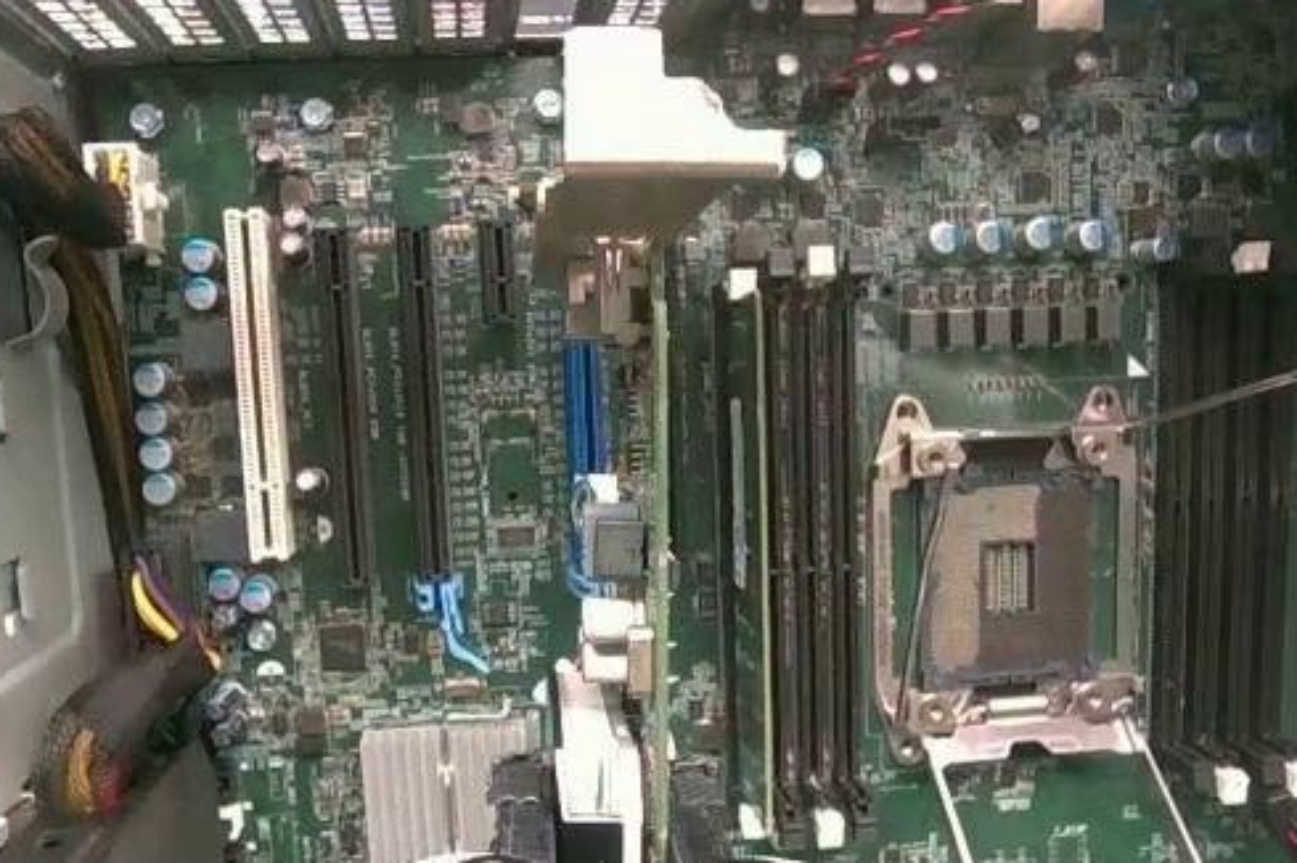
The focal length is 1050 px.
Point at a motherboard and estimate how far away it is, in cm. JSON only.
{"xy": [848, 459], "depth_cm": 27.6}
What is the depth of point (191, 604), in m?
0.260
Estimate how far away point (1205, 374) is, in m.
0.282
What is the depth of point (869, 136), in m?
0.270
